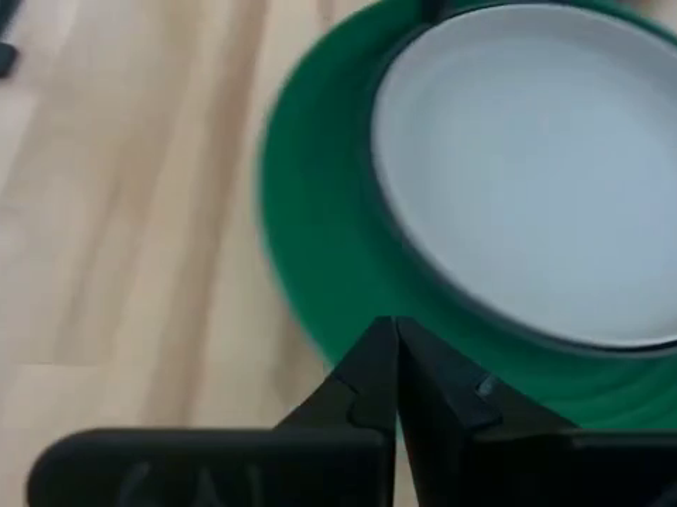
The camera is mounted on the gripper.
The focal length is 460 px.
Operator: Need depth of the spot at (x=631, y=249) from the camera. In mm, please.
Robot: 203 mm
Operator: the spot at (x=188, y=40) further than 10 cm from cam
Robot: Yes
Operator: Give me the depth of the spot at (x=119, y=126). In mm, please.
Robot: 287 mm
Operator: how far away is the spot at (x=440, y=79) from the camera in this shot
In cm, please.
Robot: 22.9 cm
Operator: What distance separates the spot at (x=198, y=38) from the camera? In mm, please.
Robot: 317 mm
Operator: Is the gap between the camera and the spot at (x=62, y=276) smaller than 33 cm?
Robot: Yes
